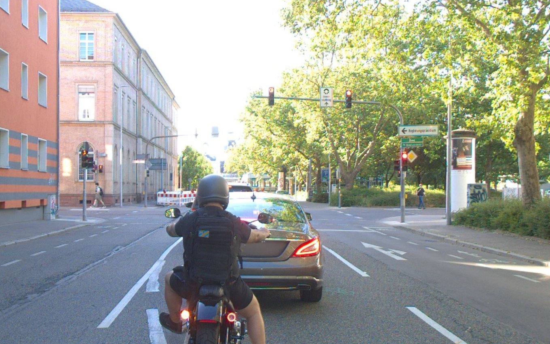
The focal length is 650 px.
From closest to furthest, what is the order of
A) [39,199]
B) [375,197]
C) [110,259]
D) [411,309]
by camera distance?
1. [411,309]
2. [110,259]
3. [39,199]
4. [375,197]

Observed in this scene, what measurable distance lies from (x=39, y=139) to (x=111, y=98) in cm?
2022

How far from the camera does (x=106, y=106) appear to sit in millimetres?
47715

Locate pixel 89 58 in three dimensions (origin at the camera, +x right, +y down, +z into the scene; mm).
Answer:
(-16327, -9488, 56951)

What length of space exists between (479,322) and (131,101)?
5180cm

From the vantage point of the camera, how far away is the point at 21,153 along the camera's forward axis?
25.4 meters

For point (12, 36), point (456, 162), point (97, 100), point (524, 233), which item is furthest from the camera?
point (97, 100)

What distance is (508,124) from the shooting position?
21652mm

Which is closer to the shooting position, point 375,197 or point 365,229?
point 365,229

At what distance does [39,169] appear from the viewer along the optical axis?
93.9 ft

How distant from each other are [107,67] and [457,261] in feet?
125

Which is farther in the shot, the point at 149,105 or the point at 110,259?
the point at 149,105

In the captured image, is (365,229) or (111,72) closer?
(365,229)

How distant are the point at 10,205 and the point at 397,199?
35129 mm

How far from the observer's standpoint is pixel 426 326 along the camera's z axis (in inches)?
293

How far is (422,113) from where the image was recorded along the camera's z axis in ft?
165

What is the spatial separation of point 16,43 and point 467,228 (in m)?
18.3

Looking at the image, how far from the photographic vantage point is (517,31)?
18910 mm

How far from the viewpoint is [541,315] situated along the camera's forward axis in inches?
330

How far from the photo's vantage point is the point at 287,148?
72.7 meters

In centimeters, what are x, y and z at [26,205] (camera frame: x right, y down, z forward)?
(-1014, 131, 2615)

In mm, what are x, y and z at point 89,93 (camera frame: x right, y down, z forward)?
(-13733, -5555, 47841)

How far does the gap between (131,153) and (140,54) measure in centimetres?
945
